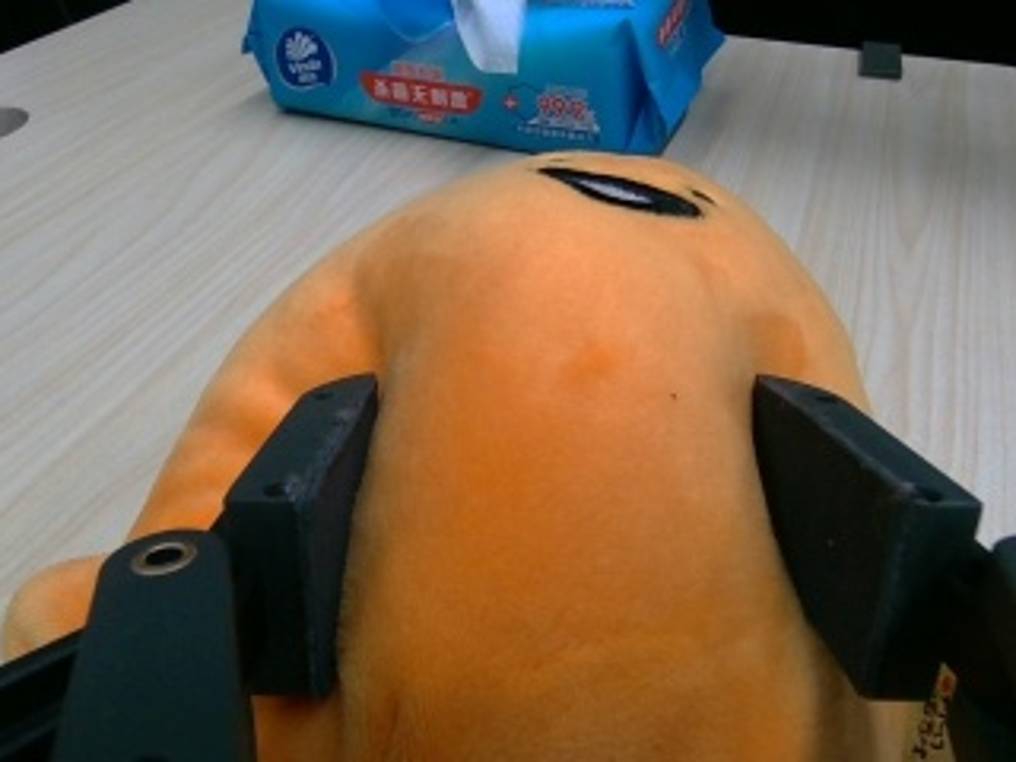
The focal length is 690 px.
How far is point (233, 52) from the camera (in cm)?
42.0
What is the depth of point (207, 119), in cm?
35.5
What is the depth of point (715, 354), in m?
0.09
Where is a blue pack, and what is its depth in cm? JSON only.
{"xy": [544, 74], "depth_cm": 28.2}
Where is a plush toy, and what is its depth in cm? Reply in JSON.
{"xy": [566, 306], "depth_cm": 8.8}
